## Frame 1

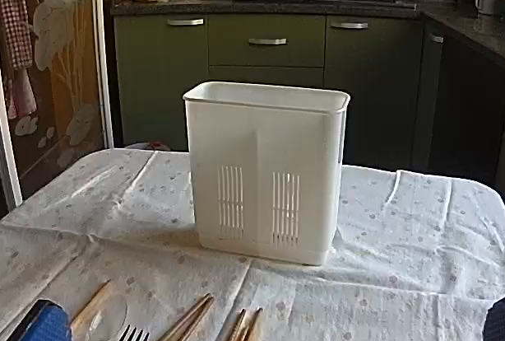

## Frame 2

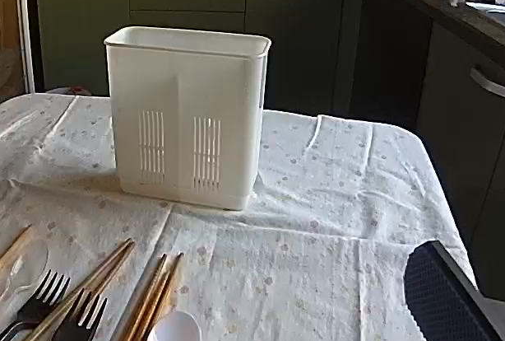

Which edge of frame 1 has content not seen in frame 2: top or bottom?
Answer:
top
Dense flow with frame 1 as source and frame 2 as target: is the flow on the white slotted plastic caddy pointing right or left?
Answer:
left
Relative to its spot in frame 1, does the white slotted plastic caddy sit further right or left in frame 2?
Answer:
left
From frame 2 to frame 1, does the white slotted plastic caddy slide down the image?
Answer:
yes
